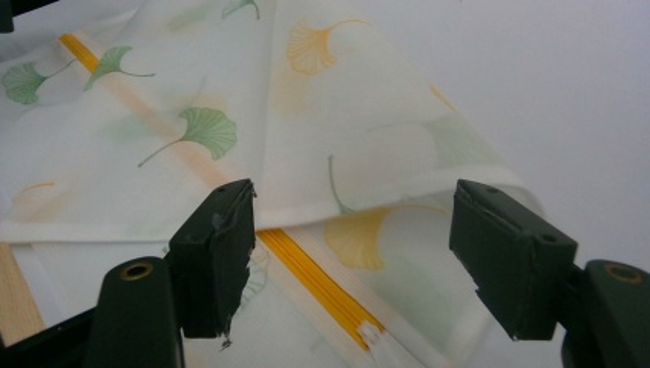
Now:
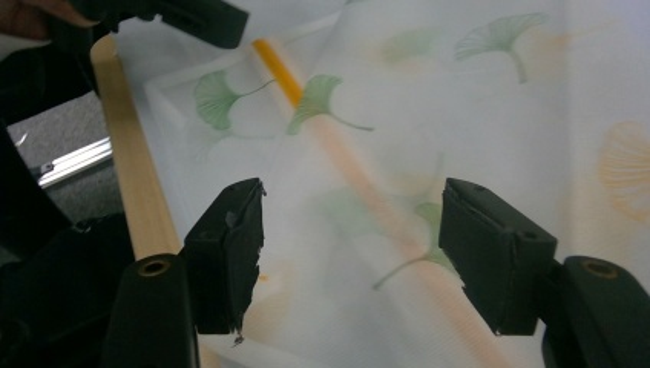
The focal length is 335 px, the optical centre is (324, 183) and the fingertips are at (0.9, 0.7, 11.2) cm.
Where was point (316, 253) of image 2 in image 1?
[99, 158]
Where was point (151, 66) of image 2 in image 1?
out of view
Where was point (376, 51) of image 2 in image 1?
[163, 25]
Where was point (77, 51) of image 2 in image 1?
out of view
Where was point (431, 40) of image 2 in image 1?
[207, 10]
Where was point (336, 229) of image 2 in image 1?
[118, 139]
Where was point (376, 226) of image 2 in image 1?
[150, 131]
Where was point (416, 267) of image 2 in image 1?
[174, 147]
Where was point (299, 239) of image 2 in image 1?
[86, 154]
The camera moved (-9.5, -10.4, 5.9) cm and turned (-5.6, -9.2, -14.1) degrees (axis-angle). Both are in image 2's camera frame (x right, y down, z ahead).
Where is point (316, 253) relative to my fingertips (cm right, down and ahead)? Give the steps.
Match in image 1: (99, 158)
Lens distortion: small
With the camera's turn undone = (99, 158) rotated by (5.6, 9.2, 14.1) degrees = (182, 84)
Disparity in y = 84 - 253 = -169 px
Pixels from centre = 84 - 183 = -99 px
Depth = (focal length * move down - pixels from centre * move ahead) / disparity = (335 * (-10.4) - (-99) * 5.9) / (-169) = (-3484 - (-584.1)) / (-169) = -2899.9 / (-169) = 17.2 cm
Right of the camera = (x - centre x) * depth / focal length = (316 - 324) * 17.2 / 335 = -0.4 cm
Down from the camera = (y - centre y) * depth / focal length = (253 - 183) * 17.2 / 335 = 3.6 cm
From the fingertips = (right, down, depth) - fingertips = (-0.4, 3.6, 17.2) - (0.9, 0.7, 11.2) = (-1.3, 2.9, 6.0) cm
Is that point where the fingertips would close? no
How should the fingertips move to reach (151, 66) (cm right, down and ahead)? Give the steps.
Match in image 1: out of view, so can't triangulate
Estimated depth: about 26.3 cm
Right of the camera: about -13.8 cm
Down from the camera: about -9.3 cm
From the fingertips = (right, down, depth) - fingertips = (-13.8, -9.3, 26.3) - (0.9, 0.7, 11.2) = (-14.7, -10.0, 15.1) cm
Is that point where the fingertips would close? no
